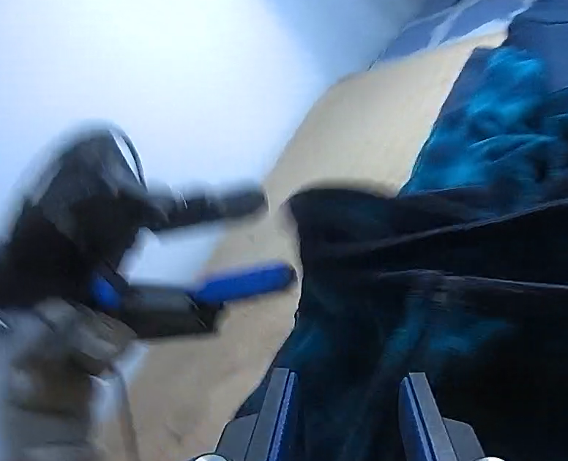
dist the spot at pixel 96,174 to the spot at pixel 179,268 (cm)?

36.4

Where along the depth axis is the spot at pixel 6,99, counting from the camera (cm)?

43.8

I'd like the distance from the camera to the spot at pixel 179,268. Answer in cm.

54.7

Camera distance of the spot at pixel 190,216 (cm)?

21.4

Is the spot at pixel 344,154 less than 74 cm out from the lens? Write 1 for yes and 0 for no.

1

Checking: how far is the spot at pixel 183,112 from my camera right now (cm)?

56.3

